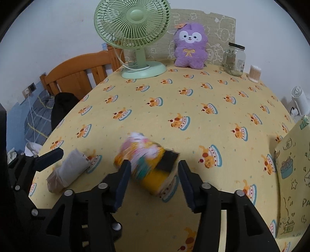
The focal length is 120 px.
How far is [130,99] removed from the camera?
0.277 meters

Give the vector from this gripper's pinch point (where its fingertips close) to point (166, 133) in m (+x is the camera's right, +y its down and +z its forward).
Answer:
(0.018, -0.035, 0.063)

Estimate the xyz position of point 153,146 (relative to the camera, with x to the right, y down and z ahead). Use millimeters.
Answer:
(0, 16, 141)

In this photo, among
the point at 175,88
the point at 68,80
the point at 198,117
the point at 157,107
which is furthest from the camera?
the point at 68,80

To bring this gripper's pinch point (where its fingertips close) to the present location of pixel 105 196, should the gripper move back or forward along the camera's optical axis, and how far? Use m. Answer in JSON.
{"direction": "back", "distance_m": 0.064}

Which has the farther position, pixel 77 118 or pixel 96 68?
pixel 96 68

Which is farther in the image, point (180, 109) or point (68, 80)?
point (68, 80)

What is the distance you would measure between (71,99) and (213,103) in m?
0.764

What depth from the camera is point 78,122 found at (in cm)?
24.1

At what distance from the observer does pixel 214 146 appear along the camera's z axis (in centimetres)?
16.5

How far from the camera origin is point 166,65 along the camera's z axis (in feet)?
1.490

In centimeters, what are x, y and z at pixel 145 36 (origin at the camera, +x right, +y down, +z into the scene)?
(-2.4, -26.8, 25.1)

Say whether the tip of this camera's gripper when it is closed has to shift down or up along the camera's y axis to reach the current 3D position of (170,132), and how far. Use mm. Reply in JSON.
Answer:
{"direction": "up", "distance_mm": 37}

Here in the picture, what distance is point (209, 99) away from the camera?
25.3 cm

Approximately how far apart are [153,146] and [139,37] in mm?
296

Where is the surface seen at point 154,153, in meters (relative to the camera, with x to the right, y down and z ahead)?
(0.000, 0.023, 0.131)

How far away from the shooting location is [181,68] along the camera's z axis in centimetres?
42.0

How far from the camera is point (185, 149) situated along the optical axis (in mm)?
169

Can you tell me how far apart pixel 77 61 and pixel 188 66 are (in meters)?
0.676

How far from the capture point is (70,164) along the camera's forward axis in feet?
0.460

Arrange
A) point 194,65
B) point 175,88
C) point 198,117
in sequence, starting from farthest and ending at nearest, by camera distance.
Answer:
point 194,65 > point 175,88 > point 198,117

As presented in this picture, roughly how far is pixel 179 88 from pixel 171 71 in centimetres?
14.2

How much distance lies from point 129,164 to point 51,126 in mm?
746

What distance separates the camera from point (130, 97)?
28.3 centimetres

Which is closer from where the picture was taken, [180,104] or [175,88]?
[180,104]

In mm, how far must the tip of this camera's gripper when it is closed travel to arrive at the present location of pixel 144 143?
31

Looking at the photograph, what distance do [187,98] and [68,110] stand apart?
68.1cm
